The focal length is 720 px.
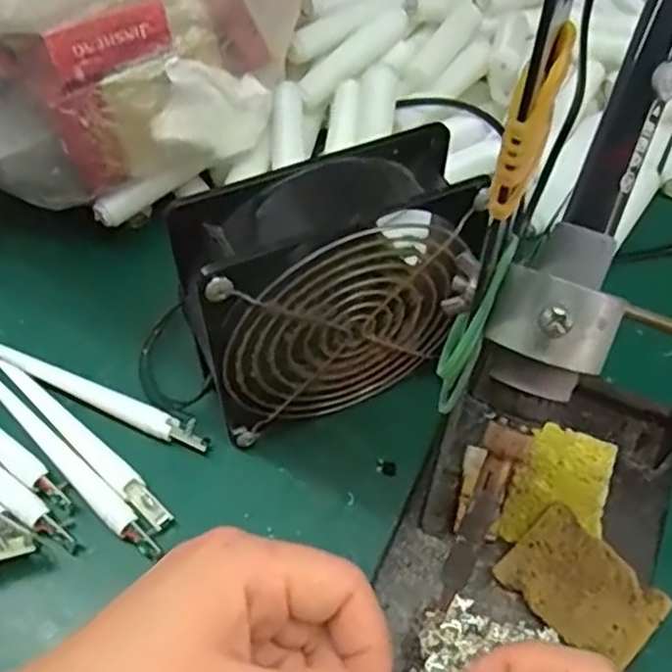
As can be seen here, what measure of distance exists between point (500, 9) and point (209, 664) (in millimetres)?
417

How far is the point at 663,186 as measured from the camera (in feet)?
1.35

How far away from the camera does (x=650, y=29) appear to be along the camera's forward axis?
176 millimetres

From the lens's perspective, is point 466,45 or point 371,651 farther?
point 466,45

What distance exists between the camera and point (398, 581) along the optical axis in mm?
283

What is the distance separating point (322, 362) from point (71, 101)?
0.532ft

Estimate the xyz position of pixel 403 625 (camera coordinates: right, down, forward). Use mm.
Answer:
(26, 111, 273)

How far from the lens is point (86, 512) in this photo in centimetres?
31.2

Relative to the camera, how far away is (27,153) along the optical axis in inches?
13.43

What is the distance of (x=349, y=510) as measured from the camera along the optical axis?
31.4 cm

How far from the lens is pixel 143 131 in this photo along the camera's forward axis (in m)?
0.34

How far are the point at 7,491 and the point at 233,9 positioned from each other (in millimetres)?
239

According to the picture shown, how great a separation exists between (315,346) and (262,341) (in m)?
0.03

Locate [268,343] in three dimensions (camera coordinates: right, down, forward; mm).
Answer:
(-26, 3, 273)

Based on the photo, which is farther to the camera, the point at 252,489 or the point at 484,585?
the point at 252,489

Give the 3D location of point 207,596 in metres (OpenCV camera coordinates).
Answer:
(-0.035, 0.071, 0.195)

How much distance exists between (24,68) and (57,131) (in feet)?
0.10

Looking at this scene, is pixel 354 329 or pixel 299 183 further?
pixel 354 329

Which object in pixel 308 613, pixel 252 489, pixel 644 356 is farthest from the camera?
pixel 644 356

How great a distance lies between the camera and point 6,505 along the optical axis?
0.993 ft

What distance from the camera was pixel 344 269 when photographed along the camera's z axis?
0.849 feet

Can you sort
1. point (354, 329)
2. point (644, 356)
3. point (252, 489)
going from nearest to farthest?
1. point (354, 329)
2. point (252, 489)
3. point (644, 356)

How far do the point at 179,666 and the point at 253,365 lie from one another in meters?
0.12
